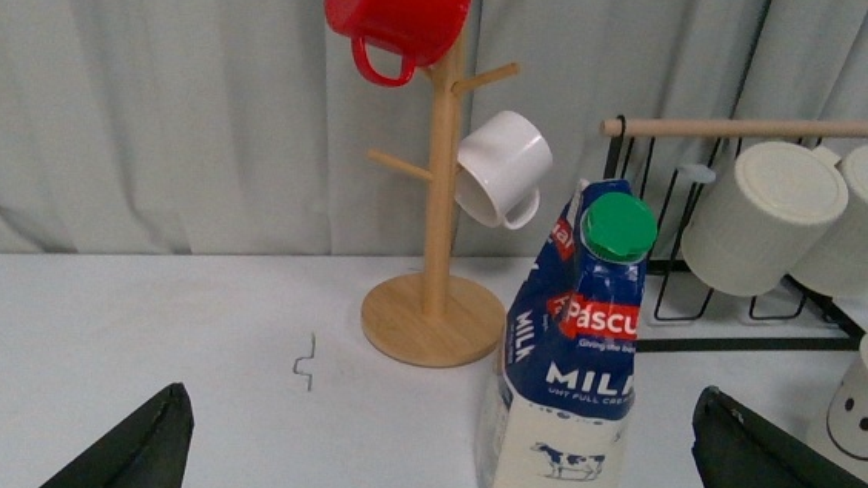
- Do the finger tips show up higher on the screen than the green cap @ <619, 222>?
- No.
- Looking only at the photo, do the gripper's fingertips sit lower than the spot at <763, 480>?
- No.
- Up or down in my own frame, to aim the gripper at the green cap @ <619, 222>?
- Down.
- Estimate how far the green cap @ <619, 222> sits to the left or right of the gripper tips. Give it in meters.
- Right 0.102 m.
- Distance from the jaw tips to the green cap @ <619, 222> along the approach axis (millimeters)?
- 171 mm.
